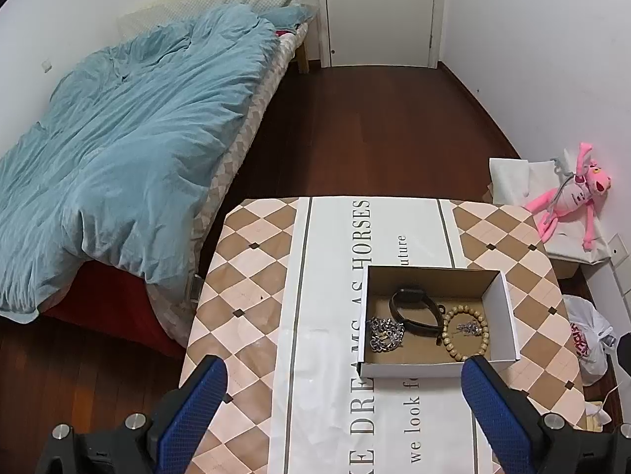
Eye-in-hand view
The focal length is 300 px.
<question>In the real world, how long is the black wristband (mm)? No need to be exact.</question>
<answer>roughly 80 millimeters</answer>
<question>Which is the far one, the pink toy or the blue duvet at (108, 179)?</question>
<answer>the pink toy</answer>
